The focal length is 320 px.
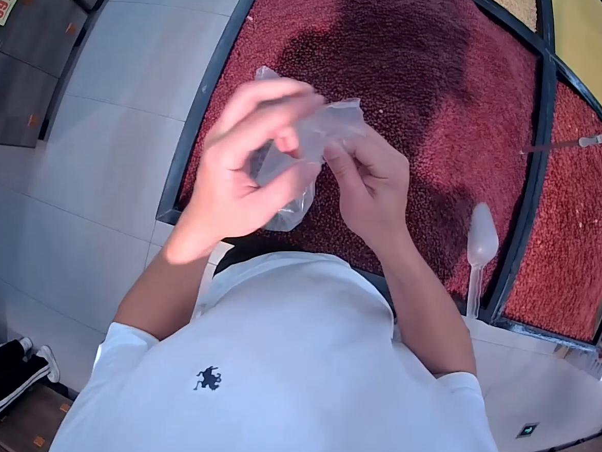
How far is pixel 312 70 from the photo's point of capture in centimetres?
50.4

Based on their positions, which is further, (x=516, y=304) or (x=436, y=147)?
(x=516, y=304)

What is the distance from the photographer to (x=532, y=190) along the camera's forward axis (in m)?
0.649

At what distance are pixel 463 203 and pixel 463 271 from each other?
174 mm

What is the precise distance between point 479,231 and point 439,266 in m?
0.124

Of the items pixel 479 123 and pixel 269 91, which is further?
pixel 479 123

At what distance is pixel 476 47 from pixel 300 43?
38.2 centimetres

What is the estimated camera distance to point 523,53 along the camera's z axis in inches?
25.80

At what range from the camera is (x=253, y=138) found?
214mm

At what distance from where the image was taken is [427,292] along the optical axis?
1.099 ft

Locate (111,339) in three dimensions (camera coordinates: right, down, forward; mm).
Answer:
(-218, 128, 297)

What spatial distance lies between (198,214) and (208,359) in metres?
0.119

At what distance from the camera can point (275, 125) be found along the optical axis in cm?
21.0

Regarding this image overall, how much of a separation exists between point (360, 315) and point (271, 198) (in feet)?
0.639

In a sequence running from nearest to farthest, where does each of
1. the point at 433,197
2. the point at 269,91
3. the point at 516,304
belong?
the point at 269,91
the point at 433,197
the point at 516,304

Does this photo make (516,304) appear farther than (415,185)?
Yes

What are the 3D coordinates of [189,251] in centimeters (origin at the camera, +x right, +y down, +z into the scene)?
(-10.2, 2.3, 27.5)

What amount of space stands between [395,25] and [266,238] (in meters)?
0.453

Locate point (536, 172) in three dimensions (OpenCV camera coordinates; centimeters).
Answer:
(61.6, -14.9, 64.5)

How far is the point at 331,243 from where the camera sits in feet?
1.974

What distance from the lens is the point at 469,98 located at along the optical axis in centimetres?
53.8

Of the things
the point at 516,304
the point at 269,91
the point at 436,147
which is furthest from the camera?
the point at 516,304

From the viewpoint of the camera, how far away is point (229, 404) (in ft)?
0.610
